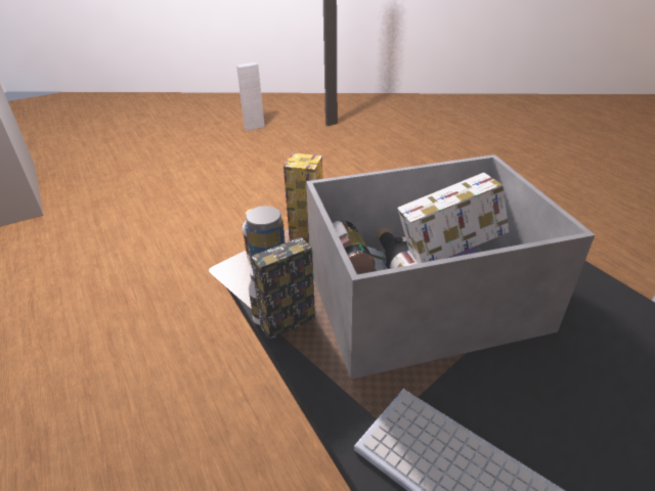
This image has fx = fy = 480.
<question>Checking: how far is the box at (297, 191) from my camera right now, in centimetres? A rough figure will do.</question>
<answer>104cm</answer>
<question>Checking: how far is the spot at pixel (431, 387) from my camera right now, in centimetres? A rough figure will do.</question>
<answer>79cm</answer>
<question>Checking: how far is the spot at pixel (391, 438) from my camera right now, in centimetres? A rough figure will do.</question>
<answer>70cm</answer>
<question>Checking: how far is the spot at pixel (353, 218) from my camera right now, in centimetres? A rough figure will do.</question>
<answer>97cm</answer>
